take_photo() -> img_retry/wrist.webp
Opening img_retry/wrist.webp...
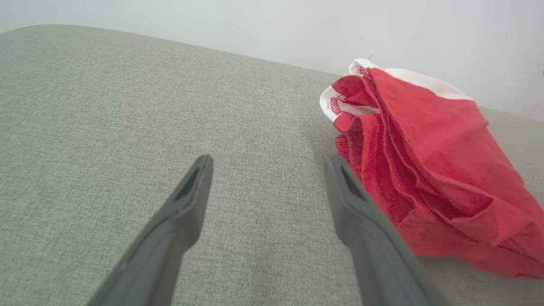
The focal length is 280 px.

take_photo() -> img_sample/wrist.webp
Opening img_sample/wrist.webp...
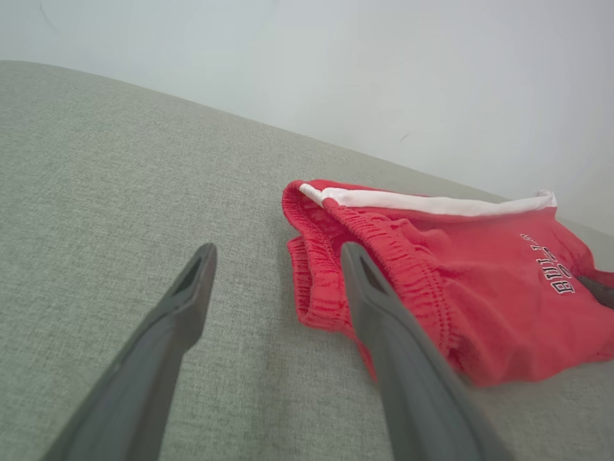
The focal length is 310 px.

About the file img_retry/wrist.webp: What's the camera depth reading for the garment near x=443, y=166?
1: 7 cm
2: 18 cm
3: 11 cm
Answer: 2
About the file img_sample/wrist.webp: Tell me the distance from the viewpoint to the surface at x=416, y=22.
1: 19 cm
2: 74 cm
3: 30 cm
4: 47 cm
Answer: 4
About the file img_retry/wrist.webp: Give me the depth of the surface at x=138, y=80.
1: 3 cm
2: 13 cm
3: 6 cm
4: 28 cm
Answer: 4
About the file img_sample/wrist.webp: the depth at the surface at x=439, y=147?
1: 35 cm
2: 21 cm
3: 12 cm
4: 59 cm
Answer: 4
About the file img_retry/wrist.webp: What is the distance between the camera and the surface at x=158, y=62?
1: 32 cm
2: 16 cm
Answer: 1
